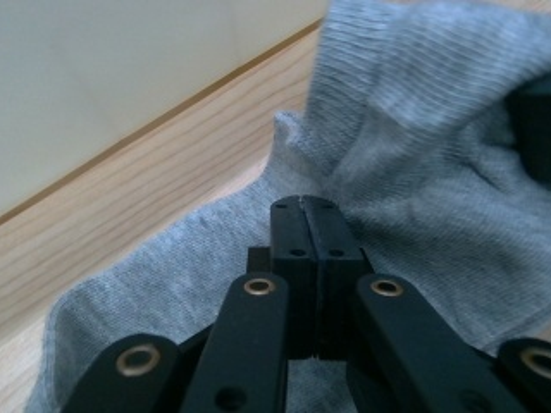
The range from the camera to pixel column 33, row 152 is 12.0 centimeters.
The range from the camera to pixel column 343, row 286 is 7.2 centimeters.
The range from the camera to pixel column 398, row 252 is 9.5 centimeters.
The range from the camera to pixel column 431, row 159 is 7.9 centimeters.
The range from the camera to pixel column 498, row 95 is 7.2 centimeters.
